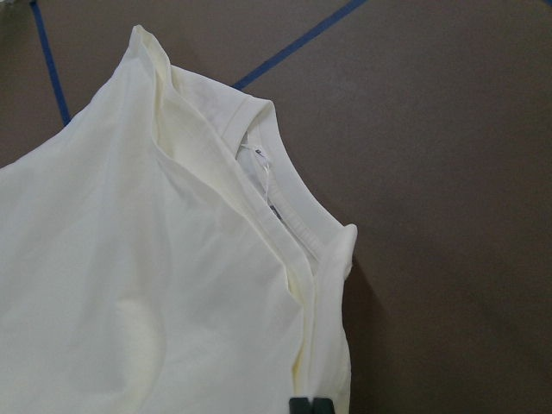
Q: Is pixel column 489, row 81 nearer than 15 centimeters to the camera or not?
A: nope
